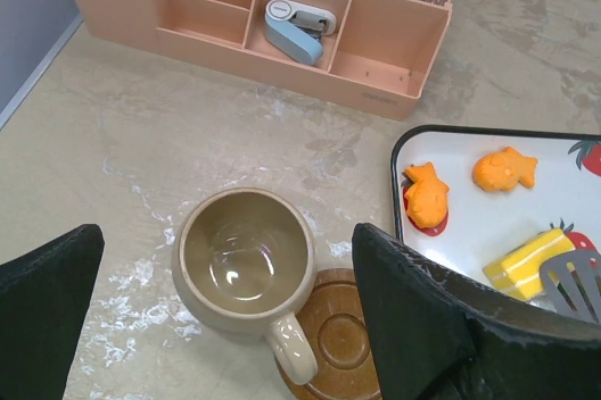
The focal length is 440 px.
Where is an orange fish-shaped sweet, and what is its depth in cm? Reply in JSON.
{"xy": [507, 167], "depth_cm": 38.6}
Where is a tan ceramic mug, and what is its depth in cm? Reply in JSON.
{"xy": [243, 264], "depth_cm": 35.4}
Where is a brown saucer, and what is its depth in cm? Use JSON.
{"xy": [344, 393], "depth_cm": 32.1}
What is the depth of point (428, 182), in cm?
37.7
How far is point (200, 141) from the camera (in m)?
0.406
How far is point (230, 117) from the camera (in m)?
0.416
